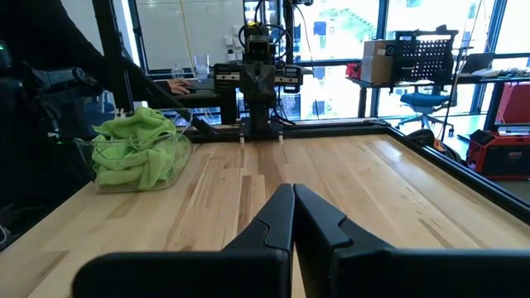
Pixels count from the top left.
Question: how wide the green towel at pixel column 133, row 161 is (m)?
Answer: 0.158 m

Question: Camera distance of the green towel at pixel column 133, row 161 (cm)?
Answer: 47.8 cm

